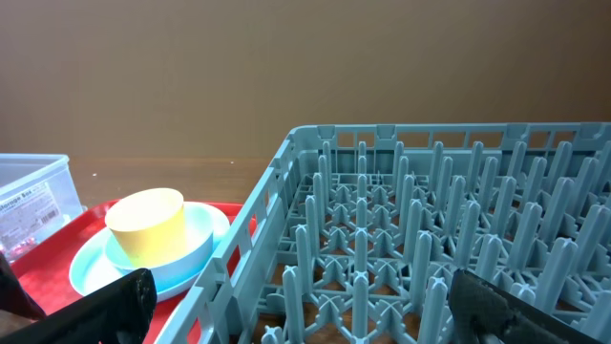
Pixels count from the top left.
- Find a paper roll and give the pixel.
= no paper roll in view
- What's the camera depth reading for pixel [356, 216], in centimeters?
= 39.7
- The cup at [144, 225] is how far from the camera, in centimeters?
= 30.1
